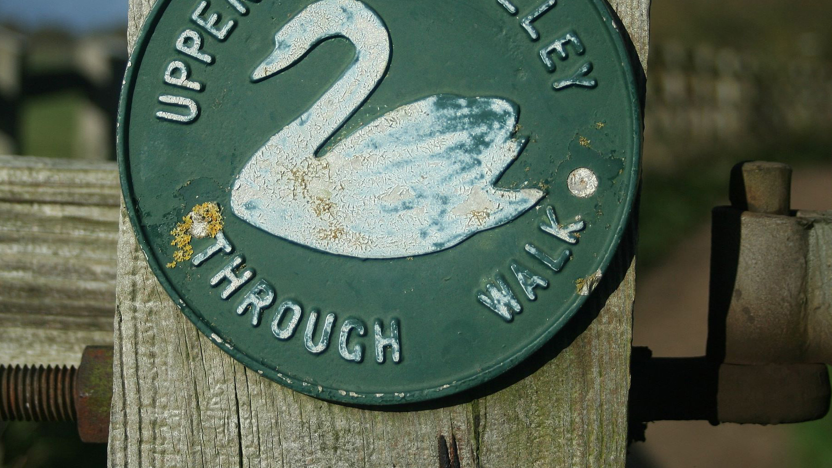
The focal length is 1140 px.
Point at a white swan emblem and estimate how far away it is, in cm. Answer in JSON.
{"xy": [380, 158], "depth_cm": 32.3}
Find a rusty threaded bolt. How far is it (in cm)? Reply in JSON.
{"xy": [43, 392], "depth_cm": 35.4}
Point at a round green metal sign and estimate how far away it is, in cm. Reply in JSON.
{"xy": [378, 140], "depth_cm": 32.4}
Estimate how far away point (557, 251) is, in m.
0.321
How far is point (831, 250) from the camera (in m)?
0.339
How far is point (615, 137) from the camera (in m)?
0.322
